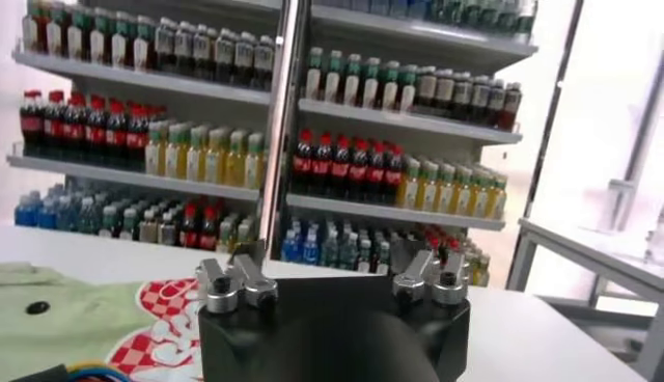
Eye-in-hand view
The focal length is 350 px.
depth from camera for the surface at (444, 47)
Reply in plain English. The distance between the lens and the surface at (444, 47) is 139.8 centimeters.
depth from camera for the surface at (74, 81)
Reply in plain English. The distance between the lens and the surface at (74, 81) is 150.8 centimeters.
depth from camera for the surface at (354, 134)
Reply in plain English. The distance between the lens and the surface at (354, 134) is 160.0 centimeters.
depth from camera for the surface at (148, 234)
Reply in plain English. The distance between the lens and the surface at (148, 234) is 130.6 centimeters.
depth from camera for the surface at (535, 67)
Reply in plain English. The distance between the lens and the surface at (535, 67) is 149.6 centimeters.
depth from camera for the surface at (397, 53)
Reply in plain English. The distance between the lens and the surface at (397, 53) is 154.1 centimeters.
